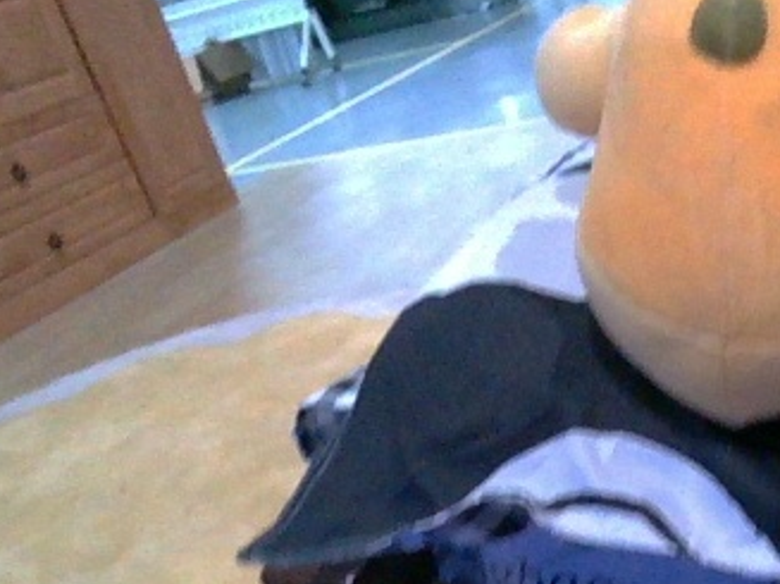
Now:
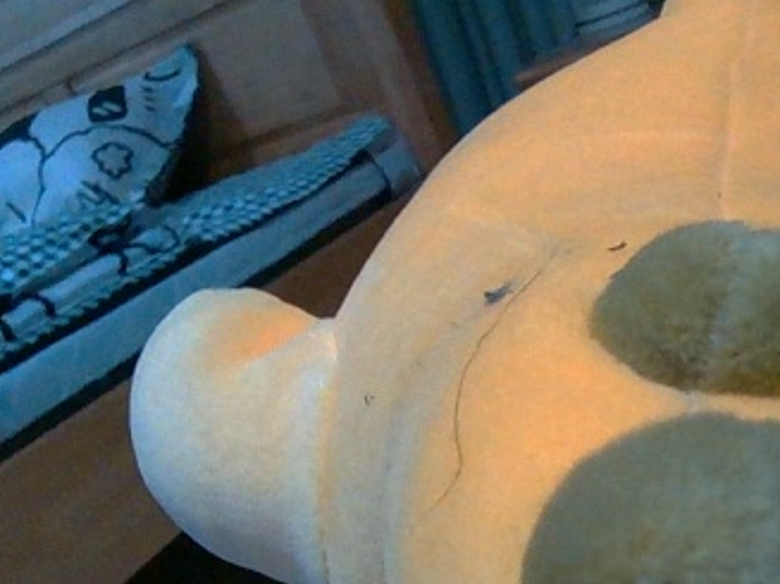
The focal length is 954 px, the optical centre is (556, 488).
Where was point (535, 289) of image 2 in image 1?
moved
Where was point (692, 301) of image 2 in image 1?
moved
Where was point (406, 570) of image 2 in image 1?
moved
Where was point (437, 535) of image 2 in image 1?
moved
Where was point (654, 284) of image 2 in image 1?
moved
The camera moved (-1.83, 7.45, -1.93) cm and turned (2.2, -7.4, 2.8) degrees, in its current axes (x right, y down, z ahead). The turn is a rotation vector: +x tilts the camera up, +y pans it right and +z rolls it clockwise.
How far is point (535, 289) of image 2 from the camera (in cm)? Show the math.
Same point in image 1: it moved, so can't triangulate
Depth by eye ≈ 7.8 cm
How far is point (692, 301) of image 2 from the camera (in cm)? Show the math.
Same point in image 1: it moved, so can't triangulate
Depth by eye ≈ 6.6 cm
